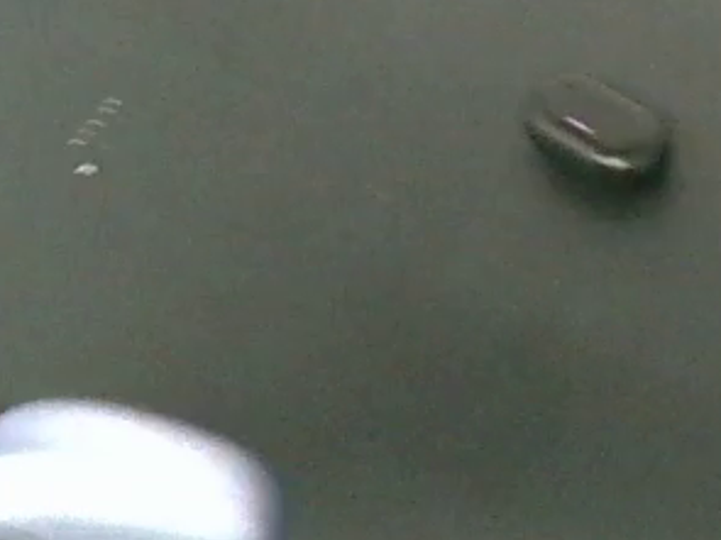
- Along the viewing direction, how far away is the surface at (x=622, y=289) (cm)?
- Estimated at 39.2 cm.
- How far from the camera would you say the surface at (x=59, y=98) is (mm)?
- The depth is 560 mm.
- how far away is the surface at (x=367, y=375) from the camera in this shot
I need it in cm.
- Maybe 41.0 cm.
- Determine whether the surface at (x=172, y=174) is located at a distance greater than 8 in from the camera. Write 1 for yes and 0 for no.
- 1
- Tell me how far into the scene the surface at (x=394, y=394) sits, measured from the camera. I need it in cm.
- About 40.2 cm.
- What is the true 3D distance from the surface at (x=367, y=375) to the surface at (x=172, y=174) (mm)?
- The distance is about 153 mm.
